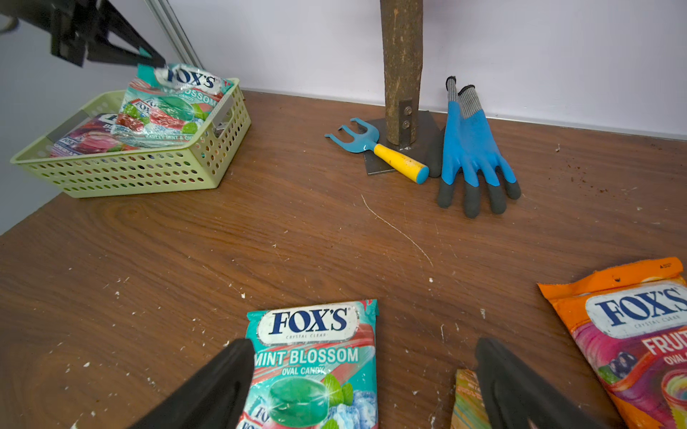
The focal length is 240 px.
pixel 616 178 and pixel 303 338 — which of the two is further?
pixel 616 178

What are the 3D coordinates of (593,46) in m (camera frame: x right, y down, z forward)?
(0.346, -0.230, 0.347)

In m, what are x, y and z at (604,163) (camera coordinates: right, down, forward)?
(0.367, -0.072, 0.352)

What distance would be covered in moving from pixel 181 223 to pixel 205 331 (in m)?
0.184

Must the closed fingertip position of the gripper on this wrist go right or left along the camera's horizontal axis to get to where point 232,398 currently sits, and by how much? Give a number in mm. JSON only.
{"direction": "left", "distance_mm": 41}

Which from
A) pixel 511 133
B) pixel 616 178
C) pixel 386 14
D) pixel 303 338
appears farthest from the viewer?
pixel 511 133

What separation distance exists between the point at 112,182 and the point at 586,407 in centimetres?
65.8

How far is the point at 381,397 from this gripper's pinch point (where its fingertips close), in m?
0.160

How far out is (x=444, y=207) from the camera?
1.087ft

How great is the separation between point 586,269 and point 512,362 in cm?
28.1

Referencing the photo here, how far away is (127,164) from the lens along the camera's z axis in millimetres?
368

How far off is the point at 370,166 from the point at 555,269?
270 mm

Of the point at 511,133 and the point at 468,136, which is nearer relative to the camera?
the point at 468,136

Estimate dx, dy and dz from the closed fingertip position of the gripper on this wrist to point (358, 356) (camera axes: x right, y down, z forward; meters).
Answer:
(0.003, 0.067, 0.121)

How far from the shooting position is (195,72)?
15.75 inches

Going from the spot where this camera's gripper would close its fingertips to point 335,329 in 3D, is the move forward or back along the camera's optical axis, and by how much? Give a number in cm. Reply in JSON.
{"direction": "forward", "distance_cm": 13.7}

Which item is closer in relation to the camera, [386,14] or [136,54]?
[386,14]

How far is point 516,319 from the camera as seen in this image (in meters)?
0.242

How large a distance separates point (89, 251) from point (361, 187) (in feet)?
1.378

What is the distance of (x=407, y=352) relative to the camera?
23.6 centimetres

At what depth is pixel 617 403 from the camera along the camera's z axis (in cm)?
19.0

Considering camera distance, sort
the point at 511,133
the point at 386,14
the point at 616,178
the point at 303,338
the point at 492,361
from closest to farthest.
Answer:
the point at 492,361 → the point at 303,338 → the point at 386,14 → the point at 616,178 → the point at 511,133

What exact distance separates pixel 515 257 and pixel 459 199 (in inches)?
3.87

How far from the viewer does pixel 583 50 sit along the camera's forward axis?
0.354 m

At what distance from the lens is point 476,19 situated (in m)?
0.373

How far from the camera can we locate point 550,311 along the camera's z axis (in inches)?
9.58

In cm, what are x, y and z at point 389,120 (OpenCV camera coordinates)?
(5.7, -14.4, 38.7)
